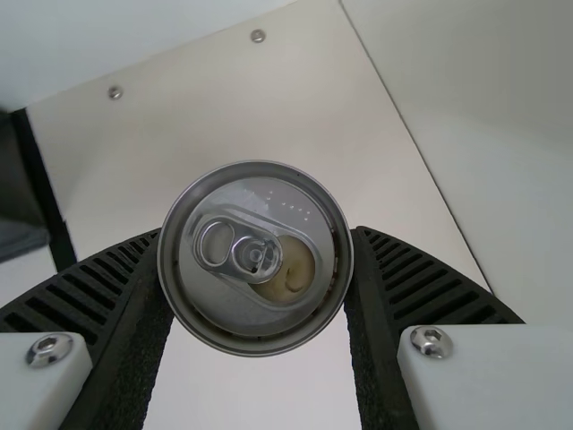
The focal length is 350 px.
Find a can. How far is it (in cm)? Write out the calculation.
Location: (255, 254)
Edge pixels: (158, 258), (353, 258)
Apparent span = 353 - 158 = 195 px
True span ≈ 5.4 cm
Distance = focal length · true span / apparent span = 350 · 5.4 / 195 = 9.7 cm
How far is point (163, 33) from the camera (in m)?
0.300
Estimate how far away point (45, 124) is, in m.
0.308
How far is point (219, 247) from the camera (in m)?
0.098
